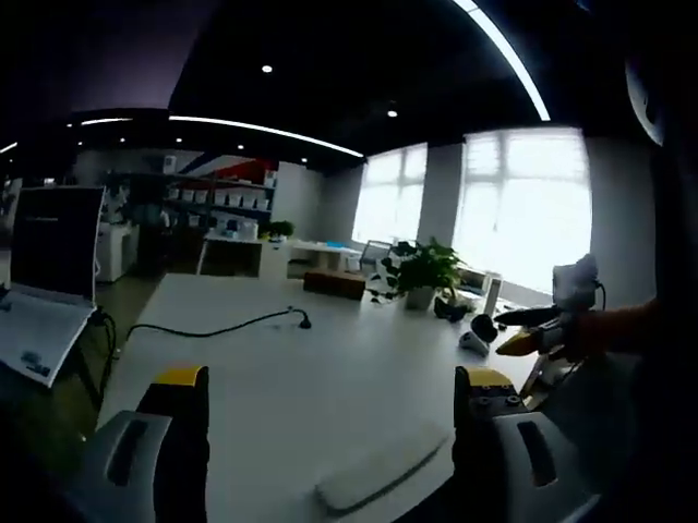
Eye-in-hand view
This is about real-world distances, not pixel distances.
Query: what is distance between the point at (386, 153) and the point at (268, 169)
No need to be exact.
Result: 330 cm.
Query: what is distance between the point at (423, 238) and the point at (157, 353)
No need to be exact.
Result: 332 cm.
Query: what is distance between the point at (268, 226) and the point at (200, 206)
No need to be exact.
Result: 300 cm.
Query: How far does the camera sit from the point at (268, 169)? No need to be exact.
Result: 575 cm.
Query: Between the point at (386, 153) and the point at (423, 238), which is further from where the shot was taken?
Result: The point at (386, 153).
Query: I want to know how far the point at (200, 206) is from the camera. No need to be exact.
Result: 511 cm.
